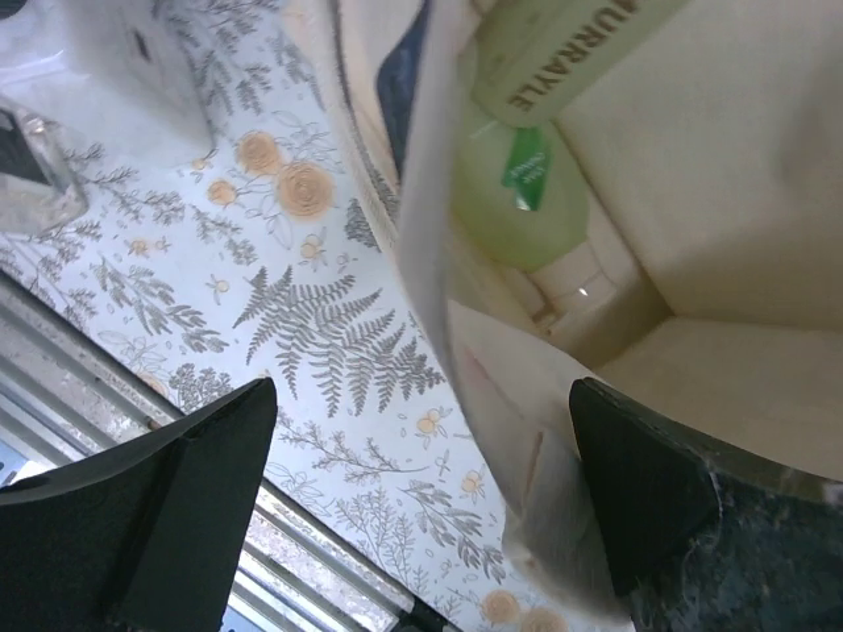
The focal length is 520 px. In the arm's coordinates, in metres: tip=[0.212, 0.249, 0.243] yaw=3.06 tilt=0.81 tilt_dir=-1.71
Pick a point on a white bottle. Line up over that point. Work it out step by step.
White bottle: pixel (95, 66)
Where the gripper would land: (410, 327)
Offset right in the image ≈ -0.135 m
Offset up in the image ≈ 0.123 m
Image right, in the arm's axes = (cos(yaw), sin(yaw)) = (cos(3.06), sin(3.06)) = (-0.997, 0.082)
Image up, in the arm's axes = (-sin(yaw), cos(yaw)) = (-0.082, -0.997)
Move = offset right × image right + offset up × image up = -0.135 × (-0.997, 0.082) + 0.123 × (-0.082, -0.997) = (0.125, -0.134) m
Target = tip + move = (0.212, 0.249) + (0.125, -0.134) = (0.337, 0.115) m
Distance to move = √(0.125² + (-0.134)²) = 0.183 m
Lined up before moving (within 0.02 m)? 0.183 ≥ 0.02, so no
